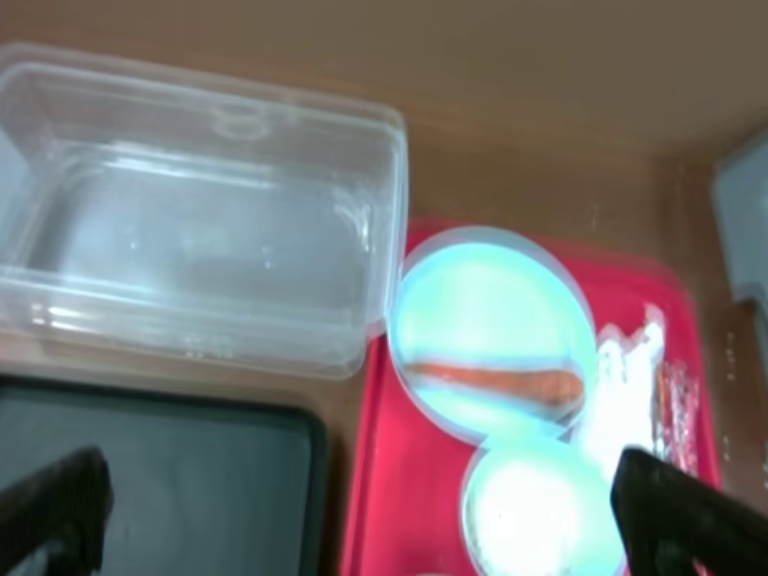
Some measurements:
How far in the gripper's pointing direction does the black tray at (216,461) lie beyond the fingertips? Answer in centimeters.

21.8 centimeters

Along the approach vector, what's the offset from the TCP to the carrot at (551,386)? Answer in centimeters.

26.3 centimeters

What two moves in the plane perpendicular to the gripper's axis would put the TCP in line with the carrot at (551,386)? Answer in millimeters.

right: 146 millimeters, down: 176 millimeters

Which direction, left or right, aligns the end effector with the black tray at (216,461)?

left

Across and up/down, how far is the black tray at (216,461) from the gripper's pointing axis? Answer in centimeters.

left: 11.1 centimeters, down: 21.2 centimeters

